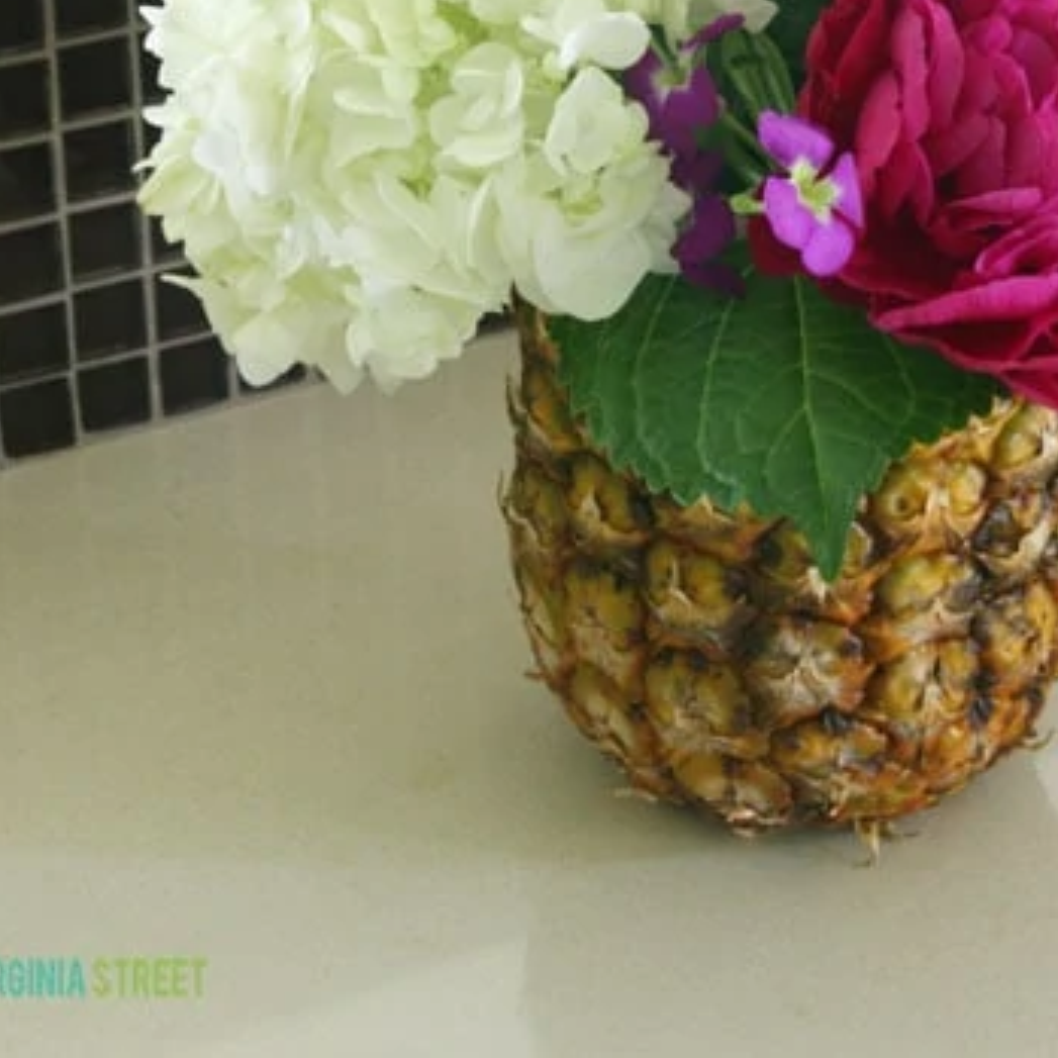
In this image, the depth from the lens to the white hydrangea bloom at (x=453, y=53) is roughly 36.5 in.
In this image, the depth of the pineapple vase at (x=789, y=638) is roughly 38.5 in.
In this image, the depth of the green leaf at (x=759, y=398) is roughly 36.5 in.
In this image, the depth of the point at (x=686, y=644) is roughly 39.0 in.
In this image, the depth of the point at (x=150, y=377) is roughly 48.0 in.
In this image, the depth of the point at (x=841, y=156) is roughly 35.8 in.
